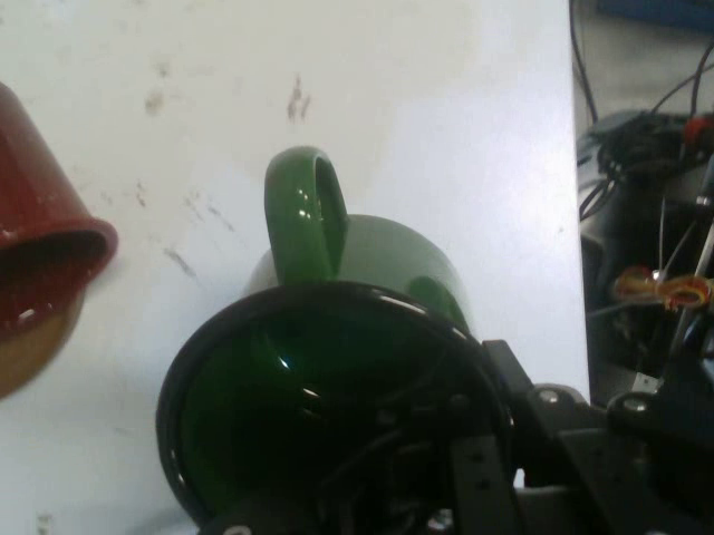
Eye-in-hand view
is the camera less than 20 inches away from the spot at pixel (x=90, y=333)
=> Yes
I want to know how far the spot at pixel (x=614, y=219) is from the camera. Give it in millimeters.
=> 736 millimeters
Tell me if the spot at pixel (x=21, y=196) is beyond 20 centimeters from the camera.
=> Yes
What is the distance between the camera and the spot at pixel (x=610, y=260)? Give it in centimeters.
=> 73.2 centimeters
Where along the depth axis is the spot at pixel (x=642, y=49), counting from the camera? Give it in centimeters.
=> 94.0 centimeters
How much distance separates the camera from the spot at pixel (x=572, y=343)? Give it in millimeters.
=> 373 millimeters
